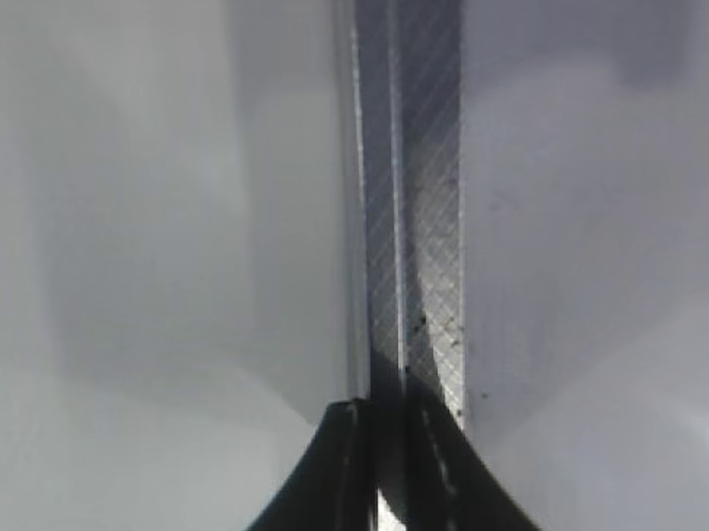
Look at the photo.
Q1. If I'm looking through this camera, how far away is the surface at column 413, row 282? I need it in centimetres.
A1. Approximately 11 cm.

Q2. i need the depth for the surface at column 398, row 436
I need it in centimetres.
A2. Approximately 11 cm.

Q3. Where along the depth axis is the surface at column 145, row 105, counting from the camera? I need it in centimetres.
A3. Approximately 11 cm.

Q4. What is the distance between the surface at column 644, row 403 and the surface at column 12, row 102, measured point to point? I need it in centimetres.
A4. Approximately 11 cm.

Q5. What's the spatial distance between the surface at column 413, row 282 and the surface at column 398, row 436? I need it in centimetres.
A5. Approximately 2 cm.

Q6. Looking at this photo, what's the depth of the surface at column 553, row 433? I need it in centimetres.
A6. Approximately 12 cm.

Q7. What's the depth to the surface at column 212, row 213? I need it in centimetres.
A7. Approximately 11 cm.

